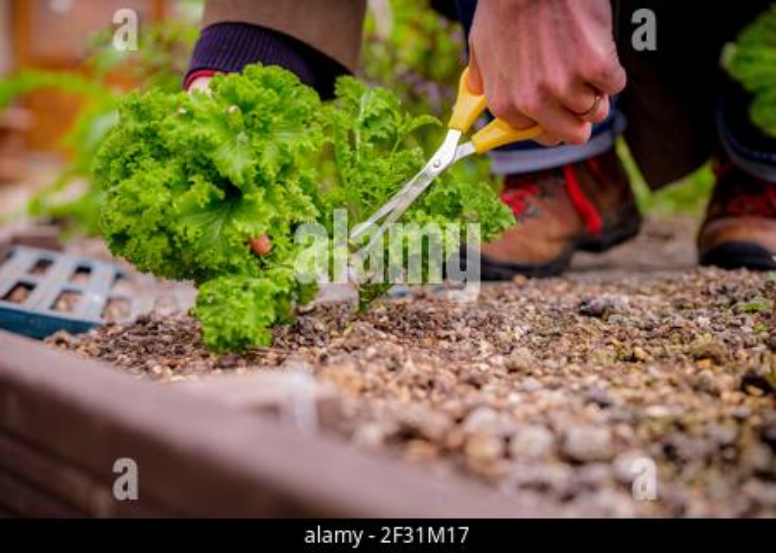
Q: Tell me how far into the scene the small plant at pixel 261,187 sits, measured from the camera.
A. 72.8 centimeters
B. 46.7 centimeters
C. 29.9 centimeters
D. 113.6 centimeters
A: D
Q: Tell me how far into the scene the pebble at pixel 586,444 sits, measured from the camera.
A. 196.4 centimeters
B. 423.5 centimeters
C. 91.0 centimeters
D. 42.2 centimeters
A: C
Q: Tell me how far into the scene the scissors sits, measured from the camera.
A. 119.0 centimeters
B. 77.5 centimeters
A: A
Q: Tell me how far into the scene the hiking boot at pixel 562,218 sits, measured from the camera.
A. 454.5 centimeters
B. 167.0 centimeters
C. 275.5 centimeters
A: B
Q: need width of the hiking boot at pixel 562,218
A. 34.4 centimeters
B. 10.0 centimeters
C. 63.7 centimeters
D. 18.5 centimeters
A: B
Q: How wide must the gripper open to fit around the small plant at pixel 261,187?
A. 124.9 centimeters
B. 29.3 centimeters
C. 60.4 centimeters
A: B
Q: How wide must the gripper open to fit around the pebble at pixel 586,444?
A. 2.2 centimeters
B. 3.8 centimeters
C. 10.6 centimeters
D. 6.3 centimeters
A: A
